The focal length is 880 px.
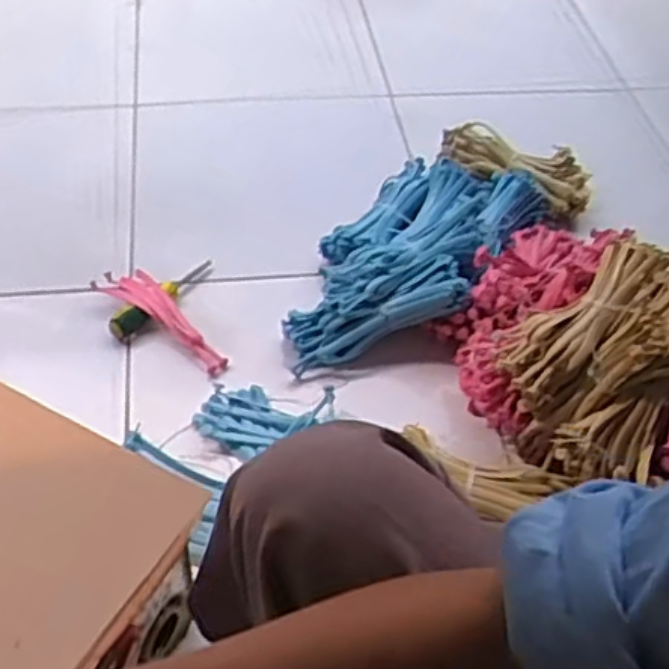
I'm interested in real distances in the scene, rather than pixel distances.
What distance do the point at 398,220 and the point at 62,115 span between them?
540mm

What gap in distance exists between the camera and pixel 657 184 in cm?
158.1

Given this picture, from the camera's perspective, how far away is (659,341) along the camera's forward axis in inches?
31.21

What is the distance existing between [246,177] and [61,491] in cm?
96.0

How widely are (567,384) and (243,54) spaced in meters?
0.971

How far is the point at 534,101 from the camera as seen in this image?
4.465 feet

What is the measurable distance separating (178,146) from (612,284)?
0.800 metres

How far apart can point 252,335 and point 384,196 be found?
0.263 meters

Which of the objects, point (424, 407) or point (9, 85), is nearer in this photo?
point (424, 407)

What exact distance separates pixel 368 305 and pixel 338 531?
0.550m

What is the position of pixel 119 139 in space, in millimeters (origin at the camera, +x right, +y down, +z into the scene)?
(-318, -289, 1298)

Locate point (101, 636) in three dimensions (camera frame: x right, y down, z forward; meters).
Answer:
(-0.139, 0.180, 0.525)

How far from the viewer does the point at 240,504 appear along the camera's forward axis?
0.436m

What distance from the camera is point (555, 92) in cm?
136.7

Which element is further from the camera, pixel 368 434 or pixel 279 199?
pixel 279 199

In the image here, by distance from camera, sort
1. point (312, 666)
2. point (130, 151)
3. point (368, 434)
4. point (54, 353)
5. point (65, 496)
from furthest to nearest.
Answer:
point (130, 151) > point (54, 353) > point (65, 496) > point (368, 434) > point (312, 666)

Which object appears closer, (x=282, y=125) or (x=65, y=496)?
(x=65, y=496)

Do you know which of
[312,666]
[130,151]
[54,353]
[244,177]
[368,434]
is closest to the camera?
[312,666]

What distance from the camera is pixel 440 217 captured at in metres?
1.015

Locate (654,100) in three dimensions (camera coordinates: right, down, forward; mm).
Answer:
(518, -379, 1431)

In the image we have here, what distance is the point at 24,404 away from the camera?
0.629 m

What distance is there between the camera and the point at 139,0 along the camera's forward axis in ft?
4.764

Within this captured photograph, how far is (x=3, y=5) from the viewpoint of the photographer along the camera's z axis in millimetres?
1415
